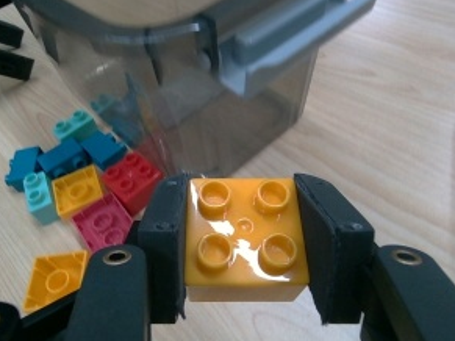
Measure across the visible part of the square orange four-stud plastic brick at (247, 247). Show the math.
Real size ≈ 3.3 cm
Opposite edges: (247, 179), (247, 301)
Apparent size = 301 - 179 = 122 px
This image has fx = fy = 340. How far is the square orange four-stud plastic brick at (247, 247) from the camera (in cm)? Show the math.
Distance from the camera = focal length * real size / apparent size = 340 * 3.3 / 122 = 9.2 cm
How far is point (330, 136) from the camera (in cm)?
25.5
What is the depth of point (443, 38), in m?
0.313
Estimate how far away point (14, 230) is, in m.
0.238
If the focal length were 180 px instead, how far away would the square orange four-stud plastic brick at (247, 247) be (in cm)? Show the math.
Distance from the camera = focal length * real size / apparent size = 180 * 3.3 / 122 = 4.9 cm
